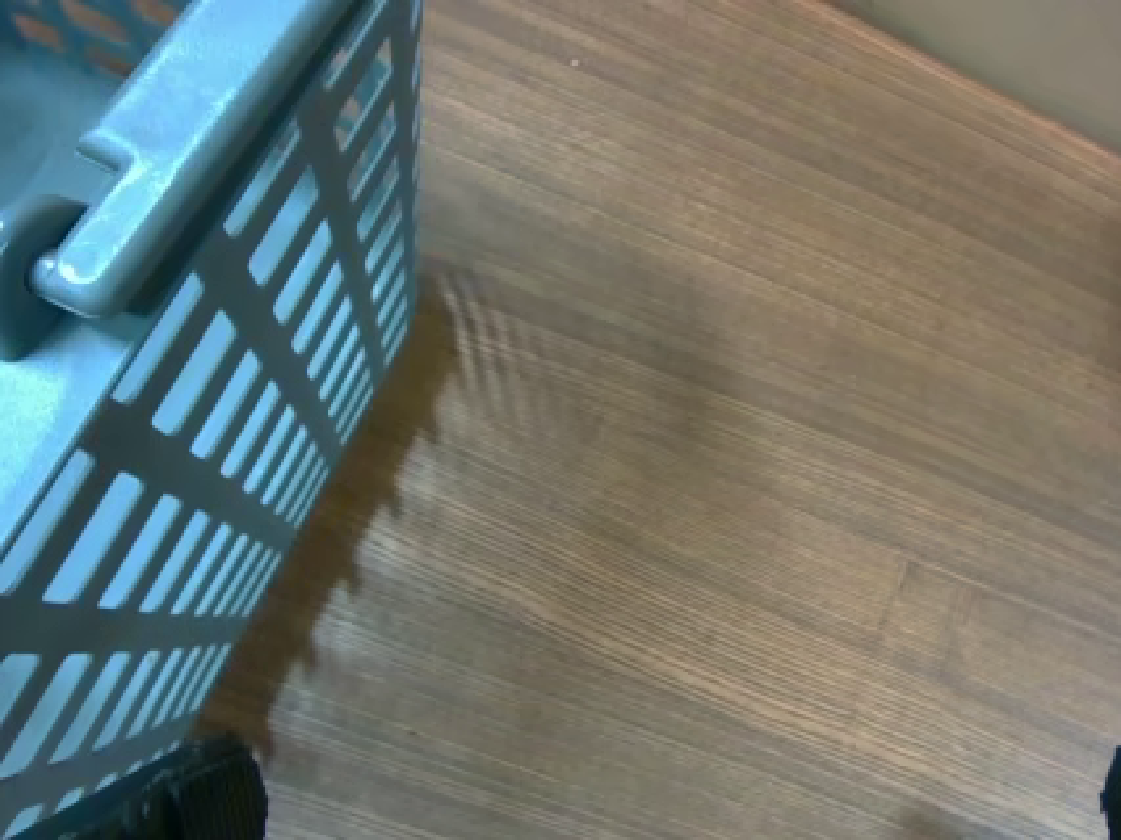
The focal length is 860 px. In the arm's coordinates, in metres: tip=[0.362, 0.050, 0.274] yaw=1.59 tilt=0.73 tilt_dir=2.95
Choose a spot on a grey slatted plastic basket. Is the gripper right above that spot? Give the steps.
Grey slatted plastic basket: at (72, 599)
Going straight down, the gripper lands at: (562, 714)
Offset right in the picture ≈ -0.104 m
Offset up in the picture ≈ 0.025 m
Picture right, in the arm's axes = (cos(yaw), sin(yaw)) = (cos(1.59), sin(1.59)) = (-0.019, 1.000)
Picture up, in the arm's axes = (-sin(yaw), cos(yaw)) = (-1.000, -0.019)
Move = offset right × picture right + offset up × picture up = -0.104 × (-0.019, 1.000) + 0.025 × (-1.000, -0.019) = (-0.023, -0.104) m
Target = tip + move = (0.362, 0.050) + (-0.023, -0.104) = (0.339, -0.054) m
Length of the move = √((-0.023)² + (-0.104)²) = 0.107 m
Lined up (within 0.02 m)? 0.107 ≥ 0.02, so no
